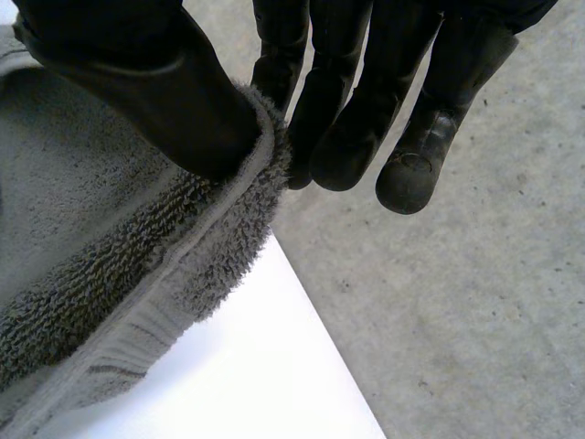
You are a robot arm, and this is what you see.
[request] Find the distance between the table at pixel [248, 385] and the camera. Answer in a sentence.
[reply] The photo places the table at pixel [248, 385] at a depth of 18.7 inches.
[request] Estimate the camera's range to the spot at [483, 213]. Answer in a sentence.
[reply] Measured from the camera, the spot at [483, 213] is 21.8 inches away.
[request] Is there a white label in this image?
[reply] Nope.
